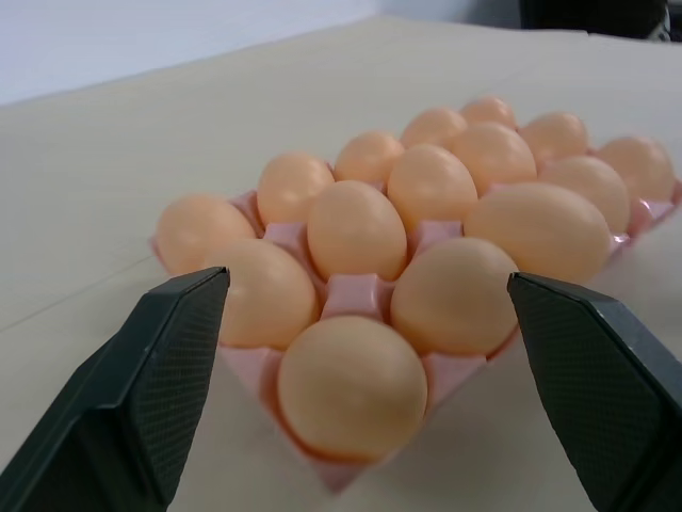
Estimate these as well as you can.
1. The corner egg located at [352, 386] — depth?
10.6 cm or so.
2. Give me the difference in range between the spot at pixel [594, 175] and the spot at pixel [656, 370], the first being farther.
11.2 cm more distance.
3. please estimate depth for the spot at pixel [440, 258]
I'd estimate 13.4 cm.
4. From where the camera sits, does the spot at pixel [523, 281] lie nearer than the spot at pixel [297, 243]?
yes
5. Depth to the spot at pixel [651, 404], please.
Around 5.9 cm.
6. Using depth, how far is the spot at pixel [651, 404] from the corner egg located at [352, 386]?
Close to 6.3 cm.
